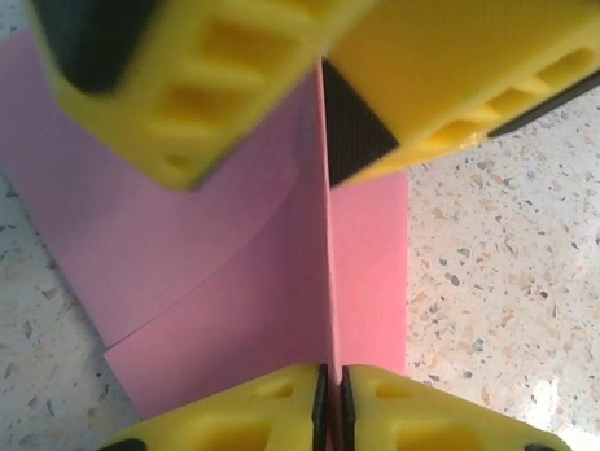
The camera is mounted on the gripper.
[request] Which is closer: pixel (402, 414), pixel (426, 367)?
[reply] pixel (402, 414)
[request] Which is closer: pixel (84, 407), pixel (596, 29)?
[reply] pixel (596, 29)
[request] Which is closer: pixel (60, 416), pixel (277, 122)?
[reply] pixel (60, 416)
[request] Give me the range from the camera to pixel (214, 368). Round it. Say it as you would aloud.
[reply] twelve centimetres
[request] How far do you reckon pixel (596, 29) is from the paper at pixel (236, 268)? Round it. Say it as you would aloud.
[reply] ten centimetres
[request] Report the depth value at the paper at pixel (236, 268). Round it. Say it as you would aloud.
[reply] thirteen centimetres
[request] If you measured straight from pixel (402, 414) to pixel (84, 407) with a ruler, what would you get? Round it. Say it as you would aloud.
[reply] eight centimetres
[request] How far from pixel (60, 416) is pixel (426, 367)? Round it. Say it as you would aloud.
[reply] nine centimetres
